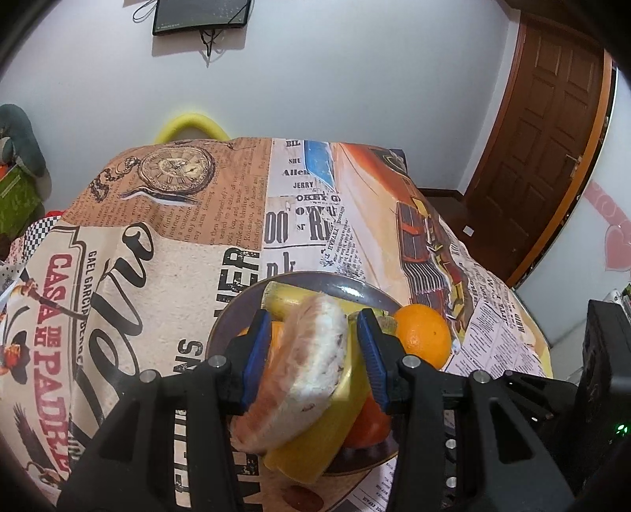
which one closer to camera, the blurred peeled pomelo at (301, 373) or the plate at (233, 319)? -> the blurred peeled pomelo
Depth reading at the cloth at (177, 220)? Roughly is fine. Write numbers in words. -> twenty-seven centimetres
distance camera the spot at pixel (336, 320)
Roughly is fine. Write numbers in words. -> twelve centimetres
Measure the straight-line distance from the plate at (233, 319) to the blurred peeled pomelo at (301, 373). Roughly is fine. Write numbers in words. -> eleven centimetres
